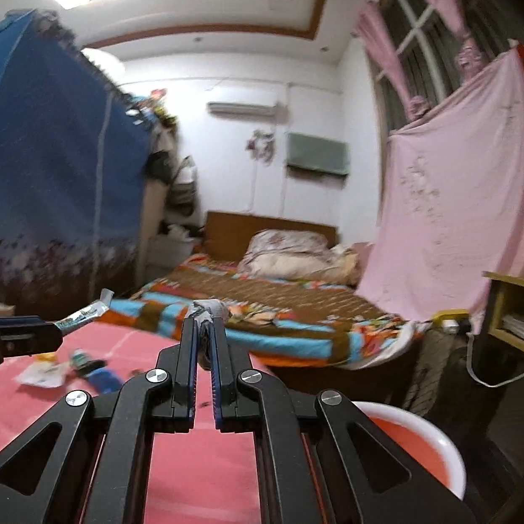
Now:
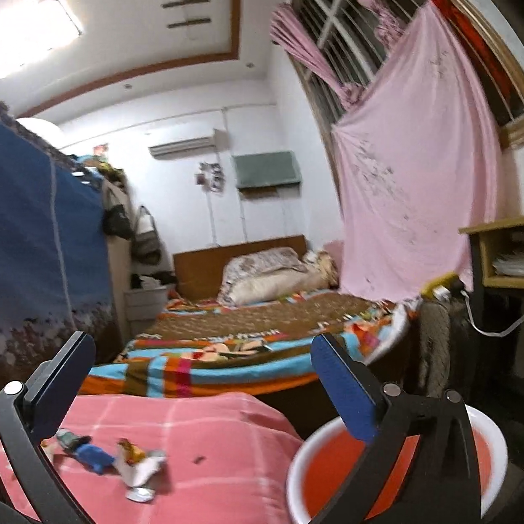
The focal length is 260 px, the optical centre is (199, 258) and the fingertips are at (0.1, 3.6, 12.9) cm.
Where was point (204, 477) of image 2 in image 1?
[205, 422]
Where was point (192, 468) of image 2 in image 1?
[199, 411]
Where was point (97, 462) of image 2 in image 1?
[108, 387]
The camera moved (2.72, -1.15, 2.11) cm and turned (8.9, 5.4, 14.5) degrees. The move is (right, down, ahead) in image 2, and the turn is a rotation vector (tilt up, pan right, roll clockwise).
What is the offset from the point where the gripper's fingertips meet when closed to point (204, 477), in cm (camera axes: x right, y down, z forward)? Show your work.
Same point in image 1: (205, 422)
Lens distortion: too large to triangulate
Depth ≈ 17.7 cm
Right of the camera ≈ 0.5 cm
Down from the camera ≈ 20.5 cm
Offset = (right, down, depth) - fingertips = (0.5, 20.5, 17.7) - (0.1, 3.6, 12.9) = (0.4, 16.9, 4.8) cm
Is that point where the fingertips would close? no
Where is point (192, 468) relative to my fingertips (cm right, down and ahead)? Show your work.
Same point in image 1: (199, 411)
Lens distortion: too large to triangulate
Depth ≈ 19.2 cm
Right of the camera ≈ -0.7 cm
Down from the camera ≈ 20.6 cm
Offset = (right, down, depth) - fingertips = (-0.7, 20.6, 19.2) - (0.1, 3.6, 12.9) = (-0.8, 17.0, 6.3) cm
Is that point where the fingertips would close? no
